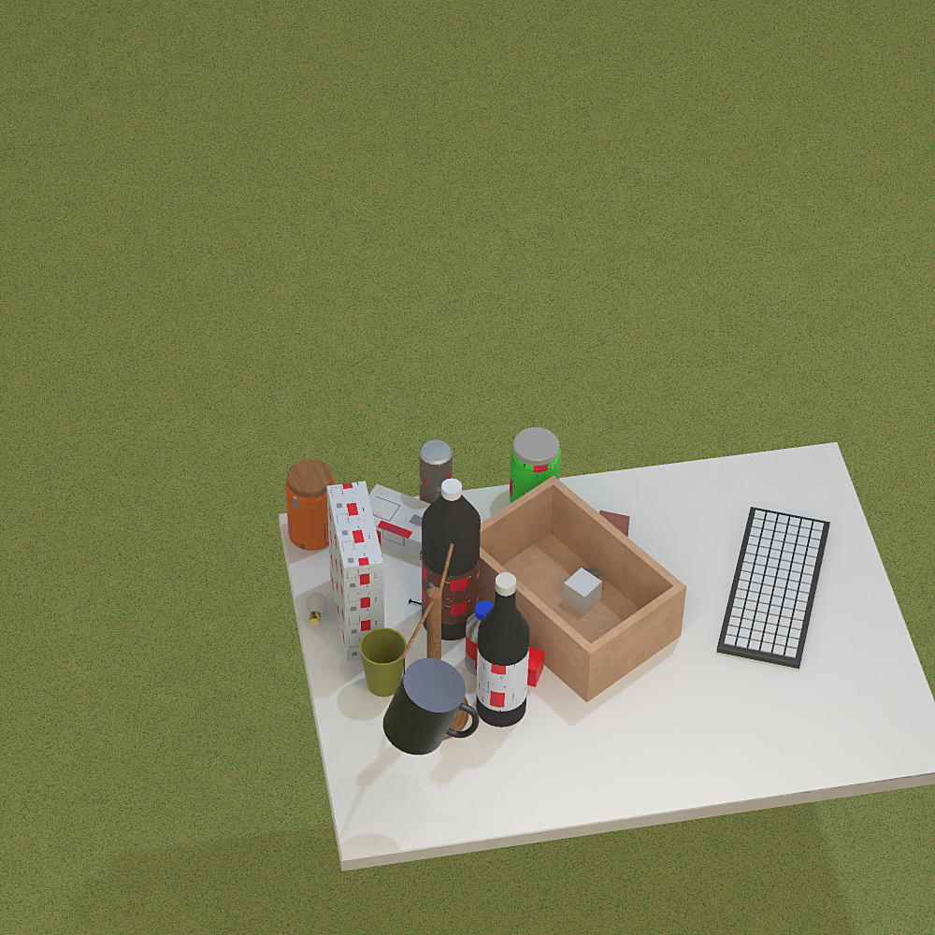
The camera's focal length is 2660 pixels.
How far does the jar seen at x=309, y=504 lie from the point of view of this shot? 415 cm
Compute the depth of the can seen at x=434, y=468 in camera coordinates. 420 cm
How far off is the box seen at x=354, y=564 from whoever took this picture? 393 cm
